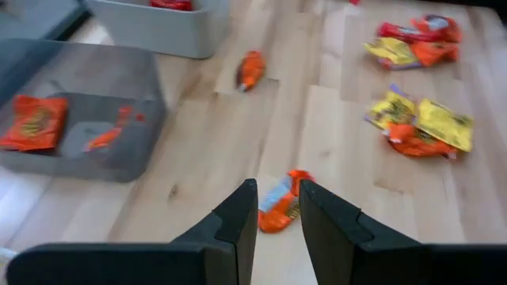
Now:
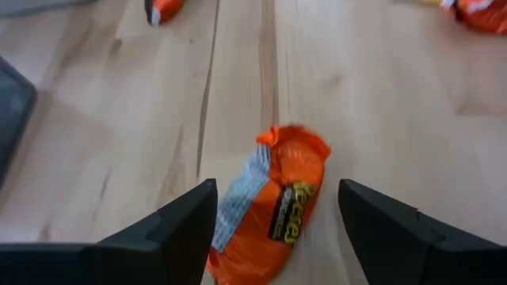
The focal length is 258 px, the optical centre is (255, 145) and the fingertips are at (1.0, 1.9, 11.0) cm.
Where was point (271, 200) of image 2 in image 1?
[289, 199]
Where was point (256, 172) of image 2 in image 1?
[284, 186]
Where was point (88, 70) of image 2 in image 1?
[197, 106]
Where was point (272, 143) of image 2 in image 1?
[294, 176]
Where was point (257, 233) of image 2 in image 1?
[280, 210]
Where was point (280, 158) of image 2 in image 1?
[296, 184]
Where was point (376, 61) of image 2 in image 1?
[348, 149]
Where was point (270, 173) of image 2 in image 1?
[291, 189]
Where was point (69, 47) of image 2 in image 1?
[185, 87]
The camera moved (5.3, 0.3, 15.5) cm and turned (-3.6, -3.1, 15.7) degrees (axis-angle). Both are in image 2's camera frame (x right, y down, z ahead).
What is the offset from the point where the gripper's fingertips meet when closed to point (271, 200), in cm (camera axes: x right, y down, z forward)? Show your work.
Same point in image 1: (289, 199)
Lens distortion: small
Without the rotation = (289, 199) rotated by (3.6, 3.1, -15.7) degrees = (314, 170)
Disparity in x = 314 - 271 = 43 px
Pixels from centre = 314 - 255 = 59 px
Depth = (focal length * move right - pixels from centre * move ahead) / disparity = (258 * 5.3 - 59 * 15.5) / 43 = (1367.4 - 914.5) / 43 = 452.9 / 43 = 10.5 cm
Right of the camera = (x - centre x) * depth / focal length = (271 - 255) * 10.5 / 258 = 0.7 cm
Down from the camera = (y - centre y) * depth / focal length = (200 - 145) * 10.5 / 258 = 2.2 cm
Offset = (right, down, depth) - fingertips = (0.7, 2.2, 10.5) - (1.0, 1.9, 11.0) = (-0.3, 0.3, -0.5) cm
Would the fingertips close on that exact spot? yes
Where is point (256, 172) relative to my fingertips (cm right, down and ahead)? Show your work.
Same point in image 1: (284, 186)
Lens distortion: small
Without the rotation = (284, 186) rotated by (3.6, 3.1, -15.7) degrees = (306, 159)
Disparity in x = 306 - 256 = 50 px
Pixels from centre = 306 - 255 = 51 px
Depth = (focal length * move right - pixels from centre * move ahead) / disparity = (258 * 5.3 - 51 * 15.5) / 50 = (1367.4 - 790.5) / 50 = 576.9 / 50 = 11.5 cm
Right of the camera = (x - centre x) * depth / focal length = (256 - 255) * 11.5 / 258 = 0.0 cm
Down from the camera = (y - centre y) * depth / focal length = (172 - 145) * 11.5 / 258 = 1.2 cm
Offset = (right, down, depth) - fingertips = (0.0, 1.2, 11.5) - (1.0, 1.9, 11.0) = (-1.0, -0.7, 0.5) cm
Would the fingertips close on that exact spot? maybe
